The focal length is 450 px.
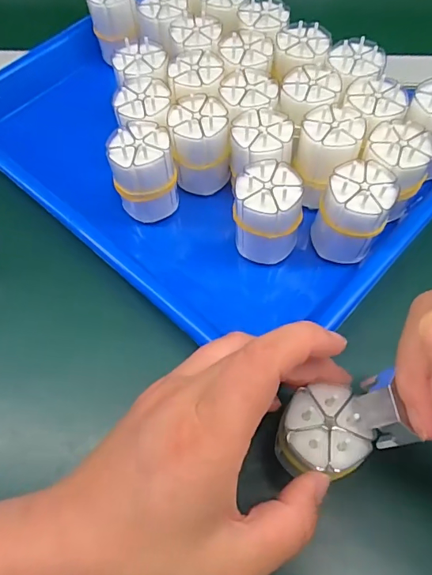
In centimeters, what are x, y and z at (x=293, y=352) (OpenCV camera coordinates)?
(3.0, 2.5, 17.4)

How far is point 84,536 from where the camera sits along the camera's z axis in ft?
0.545

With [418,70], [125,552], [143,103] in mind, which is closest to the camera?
[125,552]

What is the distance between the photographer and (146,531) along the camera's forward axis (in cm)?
15.7

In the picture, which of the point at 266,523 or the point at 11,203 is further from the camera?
the point at 11,203

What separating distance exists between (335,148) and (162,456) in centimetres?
19.8

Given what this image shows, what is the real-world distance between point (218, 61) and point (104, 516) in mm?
282

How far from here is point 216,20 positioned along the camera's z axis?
331 mm

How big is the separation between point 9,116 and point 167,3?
0.510 ft

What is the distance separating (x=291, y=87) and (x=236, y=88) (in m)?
0.035

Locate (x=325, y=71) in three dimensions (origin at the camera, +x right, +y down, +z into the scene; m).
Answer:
(0.072, -0.143, 0.299)

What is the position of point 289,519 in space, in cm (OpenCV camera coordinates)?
(2.9, 9.0, 17.5)

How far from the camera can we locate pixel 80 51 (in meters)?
0.387

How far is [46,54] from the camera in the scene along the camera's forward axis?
376 mm

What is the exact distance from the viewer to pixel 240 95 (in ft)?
0.962

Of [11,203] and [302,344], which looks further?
[11,203]

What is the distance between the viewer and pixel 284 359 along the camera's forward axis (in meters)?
0.172

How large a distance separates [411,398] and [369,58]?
0.244 meters

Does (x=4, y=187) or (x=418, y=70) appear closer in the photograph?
(x=4, y=187)

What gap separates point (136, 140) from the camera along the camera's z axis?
27.6cm

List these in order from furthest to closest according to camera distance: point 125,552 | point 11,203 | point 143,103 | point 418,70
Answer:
point 418,70 → point 11,203 → point 143,103 → point 125,552

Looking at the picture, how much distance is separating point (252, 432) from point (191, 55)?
262 mm

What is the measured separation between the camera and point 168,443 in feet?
0.536
